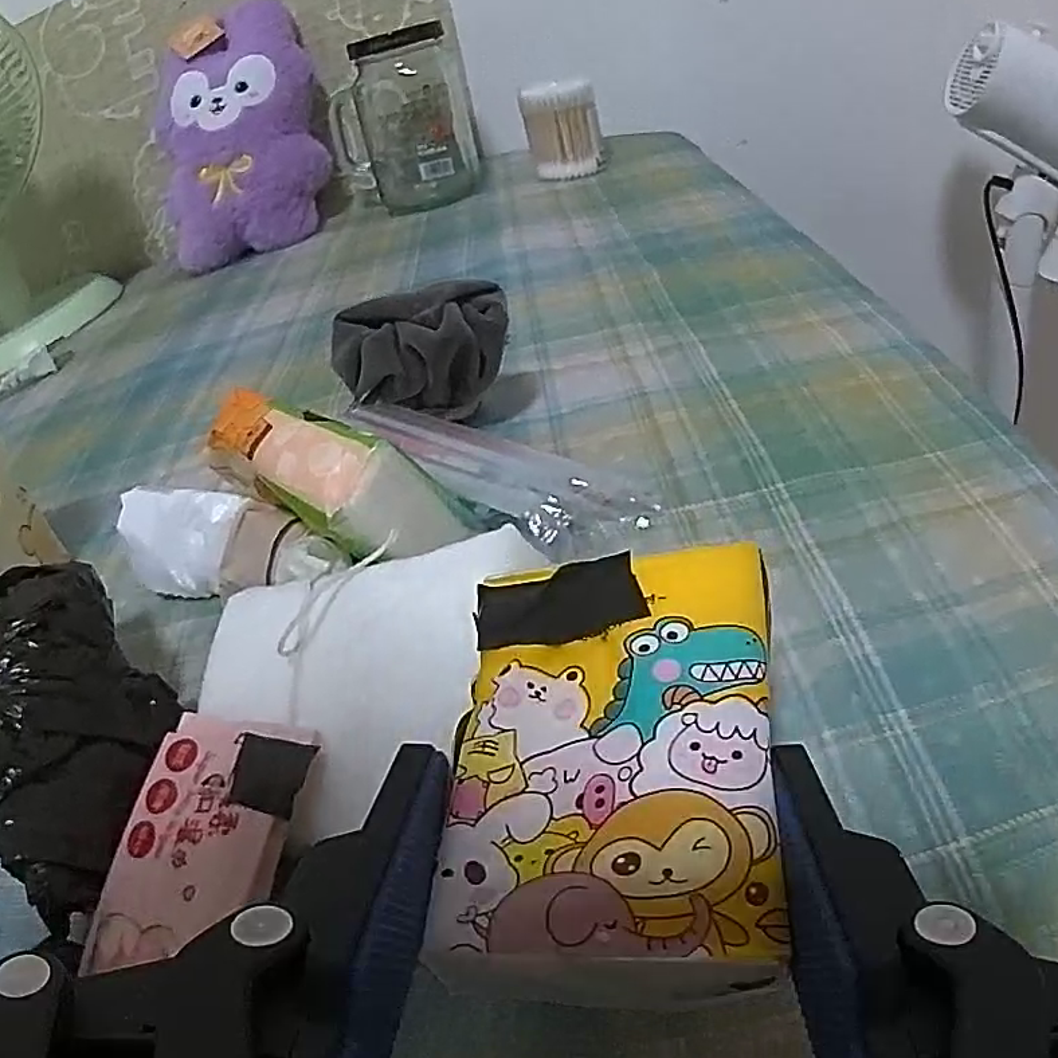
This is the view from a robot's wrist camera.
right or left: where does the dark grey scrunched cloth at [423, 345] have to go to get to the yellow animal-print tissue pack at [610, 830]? right
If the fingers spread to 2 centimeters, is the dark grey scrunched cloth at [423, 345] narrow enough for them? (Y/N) N
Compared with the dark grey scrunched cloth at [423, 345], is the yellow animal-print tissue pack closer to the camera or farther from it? closer
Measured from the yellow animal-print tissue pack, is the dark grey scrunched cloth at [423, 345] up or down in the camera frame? up
